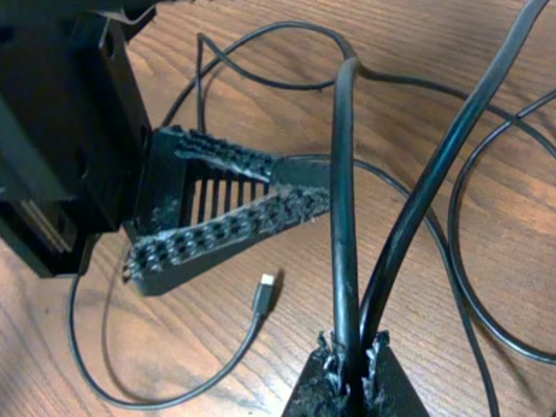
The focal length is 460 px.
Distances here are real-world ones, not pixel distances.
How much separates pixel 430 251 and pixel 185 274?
0.180 meters

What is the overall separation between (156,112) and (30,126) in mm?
357

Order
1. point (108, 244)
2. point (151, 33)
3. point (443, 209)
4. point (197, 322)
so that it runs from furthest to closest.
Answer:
1. point (151, 33)
2. point (108, 244)
3. point (197, 322)
4. point (443, 209)

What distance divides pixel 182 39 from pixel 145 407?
335 mm

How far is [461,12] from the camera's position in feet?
1.105

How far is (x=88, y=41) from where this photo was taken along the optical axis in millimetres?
137

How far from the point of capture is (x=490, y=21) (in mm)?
322

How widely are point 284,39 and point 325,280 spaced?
22.1 cm

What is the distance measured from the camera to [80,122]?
13.1cm

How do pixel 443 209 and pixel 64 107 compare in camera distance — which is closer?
pixel 64 107

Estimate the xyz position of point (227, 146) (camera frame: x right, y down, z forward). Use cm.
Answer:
(-1.8, -2.4, 18.0)

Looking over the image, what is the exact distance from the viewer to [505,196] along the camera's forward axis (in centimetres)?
27.5

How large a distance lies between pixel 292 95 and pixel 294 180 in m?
0.229

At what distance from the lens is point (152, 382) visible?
350 mm

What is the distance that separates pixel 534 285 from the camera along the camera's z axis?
250 mm

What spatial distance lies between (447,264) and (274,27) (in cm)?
26.5

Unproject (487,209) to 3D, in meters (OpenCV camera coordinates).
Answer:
(0.133, 0.000, 0.277)

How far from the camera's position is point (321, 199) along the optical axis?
0.164 m

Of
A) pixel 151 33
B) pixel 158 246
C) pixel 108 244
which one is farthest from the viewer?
pixel 151 33

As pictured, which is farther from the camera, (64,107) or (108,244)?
(108,244)

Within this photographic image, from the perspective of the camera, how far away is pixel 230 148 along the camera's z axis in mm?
180

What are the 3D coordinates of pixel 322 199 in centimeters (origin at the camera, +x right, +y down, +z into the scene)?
(1.6, -0.3, 16.4)
